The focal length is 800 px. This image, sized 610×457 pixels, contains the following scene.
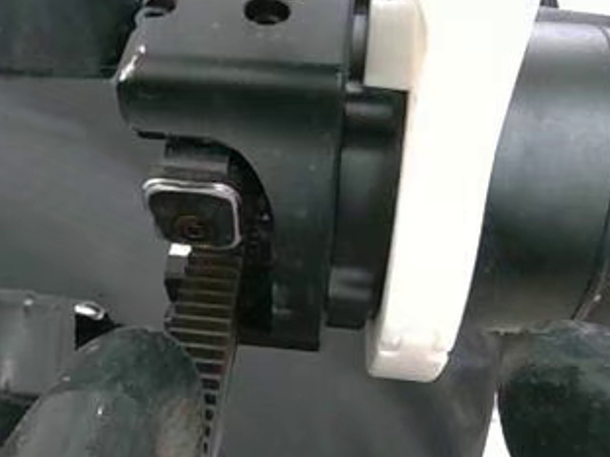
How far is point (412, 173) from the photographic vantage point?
99mm

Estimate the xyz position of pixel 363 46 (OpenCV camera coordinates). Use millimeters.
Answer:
(7, -23, 103)

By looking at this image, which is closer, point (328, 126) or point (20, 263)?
point (328, 126)

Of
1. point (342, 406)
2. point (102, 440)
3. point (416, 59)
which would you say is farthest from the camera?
point (342, 406)

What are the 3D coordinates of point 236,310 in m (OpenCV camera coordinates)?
(-0.010, 0.012, 0.112)

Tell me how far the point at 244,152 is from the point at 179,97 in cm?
1.1

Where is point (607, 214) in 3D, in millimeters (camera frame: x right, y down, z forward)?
(41, -2, 110)

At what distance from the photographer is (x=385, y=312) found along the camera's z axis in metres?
0.109

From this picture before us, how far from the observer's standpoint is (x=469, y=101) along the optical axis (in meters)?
0.094

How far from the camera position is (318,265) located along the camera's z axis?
0.357 feet

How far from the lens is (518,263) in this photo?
0.115m

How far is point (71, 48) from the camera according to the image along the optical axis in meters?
0.138

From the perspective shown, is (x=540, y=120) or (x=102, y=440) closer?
(x=102, y=440)

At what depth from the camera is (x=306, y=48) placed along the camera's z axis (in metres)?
0.101

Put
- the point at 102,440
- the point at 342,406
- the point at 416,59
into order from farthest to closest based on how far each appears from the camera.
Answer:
the point at 342,406, the point at 416,59, the point at 102,440

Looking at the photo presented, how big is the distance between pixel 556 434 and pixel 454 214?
0.030m

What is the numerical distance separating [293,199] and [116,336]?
0.095ft

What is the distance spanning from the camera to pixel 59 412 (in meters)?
0.070

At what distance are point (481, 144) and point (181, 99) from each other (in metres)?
0.038

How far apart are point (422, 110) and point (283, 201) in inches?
0.84

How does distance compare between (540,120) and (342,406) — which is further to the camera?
(342,406)

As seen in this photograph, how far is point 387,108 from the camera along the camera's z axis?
10.2 centimetres

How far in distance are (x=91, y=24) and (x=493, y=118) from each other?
0.242 ft
